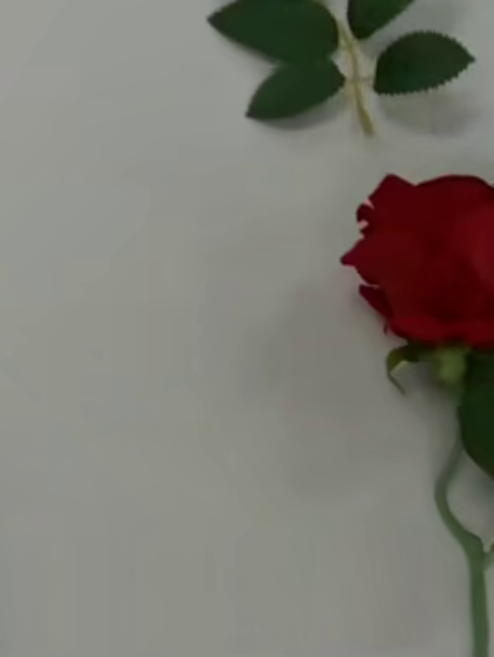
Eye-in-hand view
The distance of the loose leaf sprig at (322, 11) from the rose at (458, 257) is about one hundred fifty-nine millimetres.
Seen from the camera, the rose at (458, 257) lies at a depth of two hundred fifty-three millimetres.
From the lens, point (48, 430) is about two hundred eighty-seven millimetres away.
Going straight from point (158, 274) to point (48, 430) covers seventy-nine millimetres.
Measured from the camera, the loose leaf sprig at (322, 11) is three hundred fifty millimetres away.
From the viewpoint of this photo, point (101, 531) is two hundred seventy-four millimetres away.
